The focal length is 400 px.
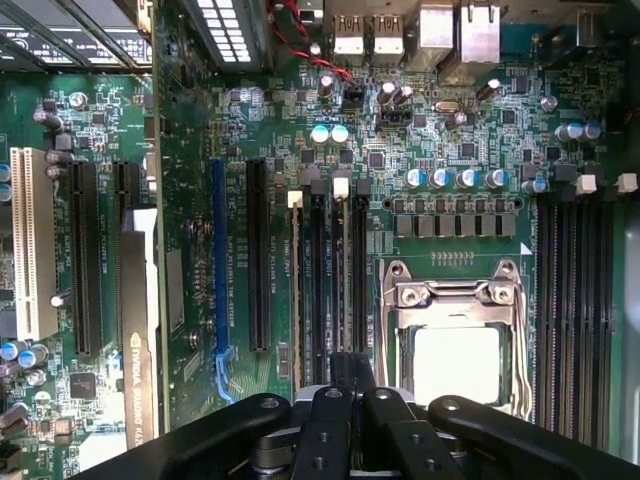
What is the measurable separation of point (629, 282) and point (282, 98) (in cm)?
19.9

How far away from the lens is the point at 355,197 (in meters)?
0.19

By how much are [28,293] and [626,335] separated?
0.953ft

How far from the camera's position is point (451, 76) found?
0.18m

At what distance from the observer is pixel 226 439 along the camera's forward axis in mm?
89

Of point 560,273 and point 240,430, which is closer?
point 240,430

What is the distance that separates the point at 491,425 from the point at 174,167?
118 mm

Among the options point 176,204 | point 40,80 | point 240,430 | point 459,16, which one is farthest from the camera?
point 40,80

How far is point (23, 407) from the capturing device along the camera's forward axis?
0.618 ft

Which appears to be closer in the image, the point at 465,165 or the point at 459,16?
the point at 459,16

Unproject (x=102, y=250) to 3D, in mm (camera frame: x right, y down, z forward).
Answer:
(-104, 3, 188)

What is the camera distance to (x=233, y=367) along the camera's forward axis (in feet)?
0.63

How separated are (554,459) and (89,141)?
0.693ft

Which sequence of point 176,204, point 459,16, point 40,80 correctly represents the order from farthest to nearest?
point 40,80 → point 459,16 → point 176,204

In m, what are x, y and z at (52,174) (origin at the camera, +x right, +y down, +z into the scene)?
(-0.120, -0.032, 0.175)

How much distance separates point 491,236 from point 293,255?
99mm

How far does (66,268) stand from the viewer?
0.19 m

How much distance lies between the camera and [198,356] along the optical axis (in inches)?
6.05

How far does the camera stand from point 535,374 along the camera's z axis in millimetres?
200

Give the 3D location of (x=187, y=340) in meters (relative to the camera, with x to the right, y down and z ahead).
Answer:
(-0.047, 0.034, 0.141)

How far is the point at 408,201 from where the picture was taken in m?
0.19

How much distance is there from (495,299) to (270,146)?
0.437ft

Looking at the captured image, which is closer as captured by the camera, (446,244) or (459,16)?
(459,16)
